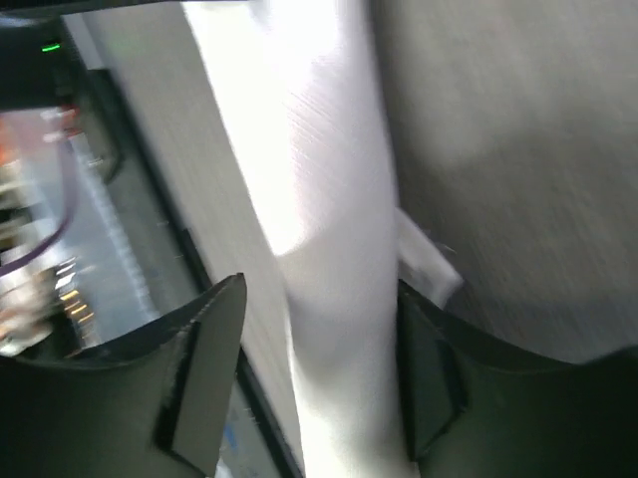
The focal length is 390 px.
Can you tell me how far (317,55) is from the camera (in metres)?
0.113

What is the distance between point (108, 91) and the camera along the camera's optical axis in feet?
0.980

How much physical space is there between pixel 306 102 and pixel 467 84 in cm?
4.6

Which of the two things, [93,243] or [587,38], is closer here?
[587,38]

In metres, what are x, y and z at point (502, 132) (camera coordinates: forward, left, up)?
(0.106, -0.050, 0.029)

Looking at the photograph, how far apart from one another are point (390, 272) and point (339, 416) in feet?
0.166

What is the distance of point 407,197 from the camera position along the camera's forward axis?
13.5 centimetres

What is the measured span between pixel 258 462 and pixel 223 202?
0.757 ft

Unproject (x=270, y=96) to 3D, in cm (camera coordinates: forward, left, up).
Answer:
(11.8, 1.5, 4.3)

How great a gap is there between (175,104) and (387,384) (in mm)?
194

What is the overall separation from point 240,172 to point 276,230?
0.286ft

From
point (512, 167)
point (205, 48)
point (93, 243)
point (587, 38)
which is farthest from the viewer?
point (93, 243)

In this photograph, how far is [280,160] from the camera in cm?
12.1

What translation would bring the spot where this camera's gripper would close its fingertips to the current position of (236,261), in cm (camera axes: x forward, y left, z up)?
(8.9, 4.8, 0.4)

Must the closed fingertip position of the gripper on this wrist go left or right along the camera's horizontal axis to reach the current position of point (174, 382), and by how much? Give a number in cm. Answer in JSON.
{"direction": "left", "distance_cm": 2.6}

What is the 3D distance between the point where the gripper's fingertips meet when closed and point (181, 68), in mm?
146

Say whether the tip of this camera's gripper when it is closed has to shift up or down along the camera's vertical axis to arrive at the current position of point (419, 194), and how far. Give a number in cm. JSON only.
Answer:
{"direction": "up", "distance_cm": 3.3}

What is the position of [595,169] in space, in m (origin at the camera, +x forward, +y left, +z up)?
(0.094, -0.067, 0.017)

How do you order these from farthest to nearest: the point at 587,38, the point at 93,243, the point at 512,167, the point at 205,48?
the point at 93,243 → the point at 205,48 → the point at 512,167 → the point at 587,38

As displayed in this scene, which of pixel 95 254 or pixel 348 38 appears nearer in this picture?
pixel 348 38

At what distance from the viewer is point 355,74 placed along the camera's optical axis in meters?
0.116

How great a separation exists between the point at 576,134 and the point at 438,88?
4.0 centimetres

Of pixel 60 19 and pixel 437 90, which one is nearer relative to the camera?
pixel 437 90

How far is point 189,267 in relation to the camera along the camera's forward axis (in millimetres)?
298

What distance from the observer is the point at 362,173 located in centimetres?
11.9

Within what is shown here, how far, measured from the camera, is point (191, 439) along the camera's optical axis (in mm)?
87

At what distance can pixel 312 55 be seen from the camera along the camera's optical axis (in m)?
0.113
